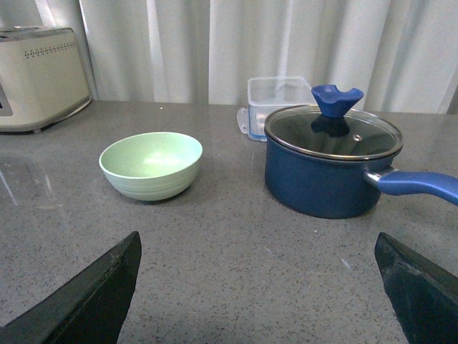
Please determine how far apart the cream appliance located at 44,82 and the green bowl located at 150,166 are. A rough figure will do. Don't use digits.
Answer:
Thirty-five centimetres.
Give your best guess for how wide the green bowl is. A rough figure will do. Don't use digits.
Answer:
Twelve centimetres.
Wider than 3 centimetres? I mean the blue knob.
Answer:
Yes.
